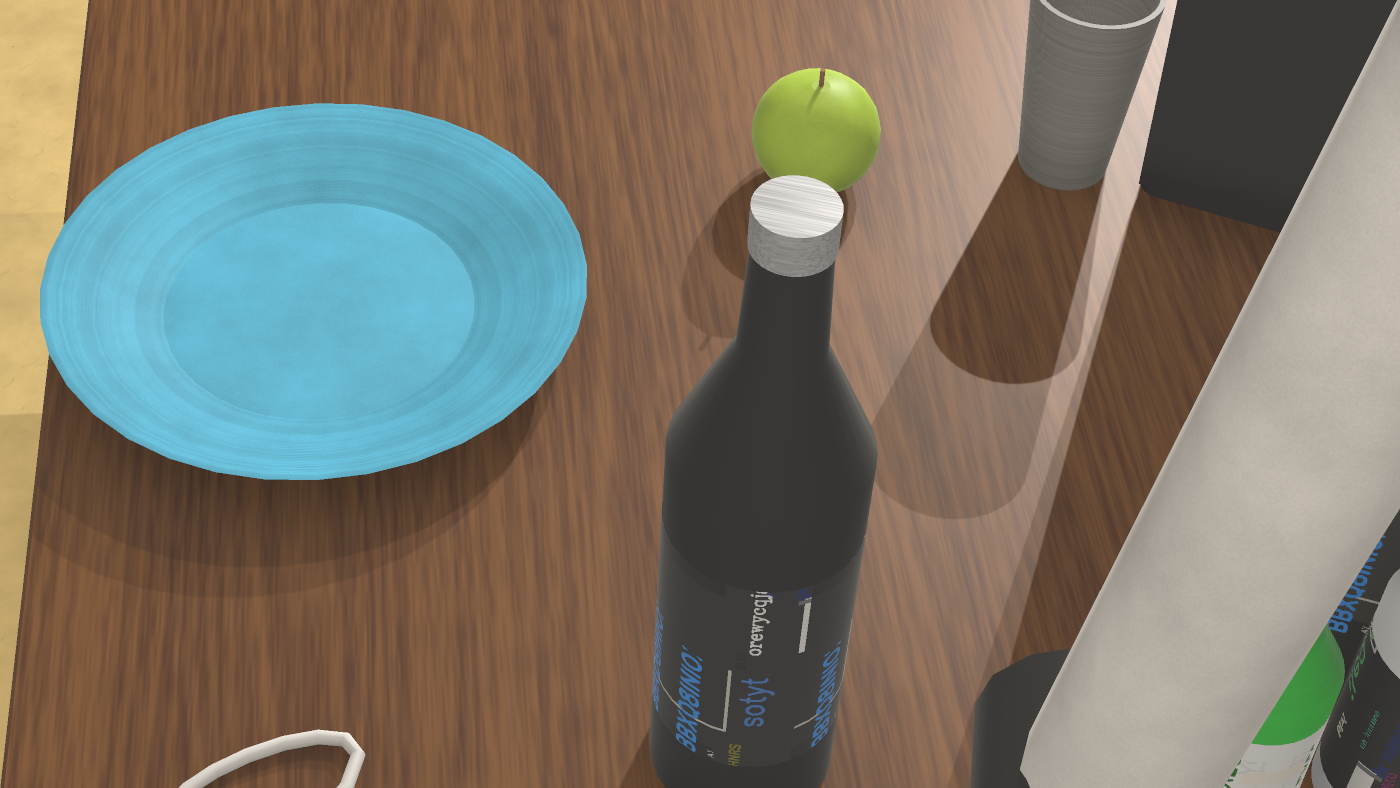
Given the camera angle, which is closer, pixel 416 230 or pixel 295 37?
pixel 416 230

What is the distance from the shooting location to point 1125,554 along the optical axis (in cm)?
66.0

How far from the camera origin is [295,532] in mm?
1020

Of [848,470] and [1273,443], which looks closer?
[1273,443]

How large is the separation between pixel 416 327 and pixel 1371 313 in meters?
0.64

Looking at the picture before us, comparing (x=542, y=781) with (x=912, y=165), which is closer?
(x=542, y=781)

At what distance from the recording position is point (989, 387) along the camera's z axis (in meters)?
1.10

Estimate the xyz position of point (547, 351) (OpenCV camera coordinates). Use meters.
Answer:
(-0.072, -0.020, 1.075)

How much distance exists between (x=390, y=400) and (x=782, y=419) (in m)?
0.34

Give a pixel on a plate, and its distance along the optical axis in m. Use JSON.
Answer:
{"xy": [313, 291], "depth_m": 1.119}

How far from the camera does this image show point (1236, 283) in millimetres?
1161

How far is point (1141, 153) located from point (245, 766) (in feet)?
1.92

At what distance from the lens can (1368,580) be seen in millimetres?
927

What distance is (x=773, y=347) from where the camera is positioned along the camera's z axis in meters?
0.76

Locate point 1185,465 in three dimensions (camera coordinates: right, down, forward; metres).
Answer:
(0.131, 0.019, 0.618)

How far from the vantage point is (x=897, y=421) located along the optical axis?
1.08 m

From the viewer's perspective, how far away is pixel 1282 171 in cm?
114.6

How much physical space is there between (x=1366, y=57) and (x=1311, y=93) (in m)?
0.04
